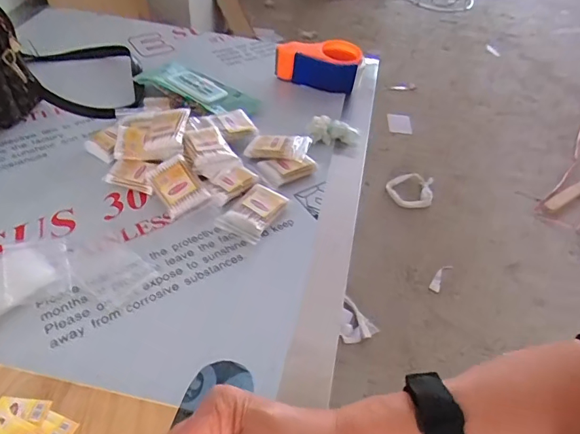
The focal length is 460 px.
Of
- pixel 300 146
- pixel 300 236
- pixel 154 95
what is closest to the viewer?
pixel 300 236

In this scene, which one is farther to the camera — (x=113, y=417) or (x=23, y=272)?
(x=23, y=272)

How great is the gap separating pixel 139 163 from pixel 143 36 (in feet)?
1.407

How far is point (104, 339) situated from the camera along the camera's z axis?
1.623ft

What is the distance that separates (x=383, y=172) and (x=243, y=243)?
0.990 meters

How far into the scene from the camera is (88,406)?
1.263 feet

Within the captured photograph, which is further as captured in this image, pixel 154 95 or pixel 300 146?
pixel 154 95

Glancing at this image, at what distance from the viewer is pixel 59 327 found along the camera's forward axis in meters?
0.494

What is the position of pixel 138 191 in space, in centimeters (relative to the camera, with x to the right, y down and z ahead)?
(-20.8, -3.6, 63.8)

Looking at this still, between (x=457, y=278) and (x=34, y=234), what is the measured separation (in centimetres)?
95.9

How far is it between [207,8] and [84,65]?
3.684 feet

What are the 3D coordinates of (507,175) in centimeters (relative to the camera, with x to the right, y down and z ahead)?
(66.7, -12.7, 142.1)

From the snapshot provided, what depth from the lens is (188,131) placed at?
2.224 feet

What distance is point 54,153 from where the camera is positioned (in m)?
0.694

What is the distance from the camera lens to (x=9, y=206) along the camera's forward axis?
0.635 metres

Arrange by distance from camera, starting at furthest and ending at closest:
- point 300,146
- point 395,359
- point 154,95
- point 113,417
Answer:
point 395,359
point 154,95
point 300,146
point 113,417

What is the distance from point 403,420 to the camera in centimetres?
28.4

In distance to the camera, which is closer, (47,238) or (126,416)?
(126,416)

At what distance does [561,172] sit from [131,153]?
139.1cm

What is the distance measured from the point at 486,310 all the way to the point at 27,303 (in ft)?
3.223

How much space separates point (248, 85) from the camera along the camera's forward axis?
3.098 feet

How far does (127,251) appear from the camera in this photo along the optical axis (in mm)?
571

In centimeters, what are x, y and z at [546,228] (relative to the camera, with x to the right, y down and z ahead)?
(71.0, 3.2, 128.5)
